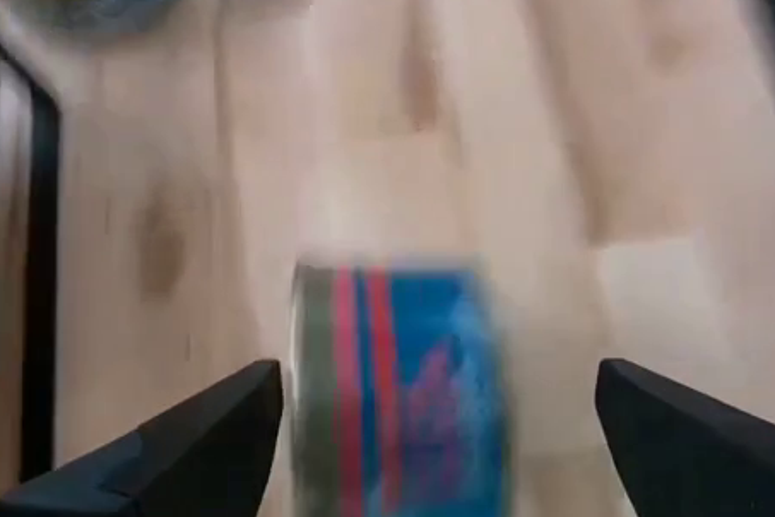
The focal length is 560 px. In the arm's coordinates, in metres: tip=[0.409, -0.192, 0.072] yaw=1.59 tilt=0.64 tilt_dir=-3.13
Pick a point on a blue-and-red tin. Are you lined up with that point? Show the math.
Blue-and-red tin: at (396, 427)
Where the gripper would land, going straight down: (443, 390)
Offset right in the image ≈ -0.010 m
Offset up in the image ≈ -0.007 m
Image right, in the arm's axes = (cos(yaw), sin(yaw)) = (cos(1.59), sin(1.59)) = (-0.019, 1.000)
Image up, in the arm's axes = (-sin(yaw), cos(yaw)) = (-1.000, -0.019)
Move = offset right × image right + offset up × image up = -0.010 × (-0.019, 1.000) + (-0.007) × (-1.000, -0.019) = (0.007, -0.010) m
Goal = tip + move = (0.409, -0.192) + (0.007, -0.010) = (0.416, -0.202) m
Distance to move = √(0.007² + (-0.010)²) = 0.012 m
Lined up (within 0.02 m)? 0.012 < 0.02, so yes
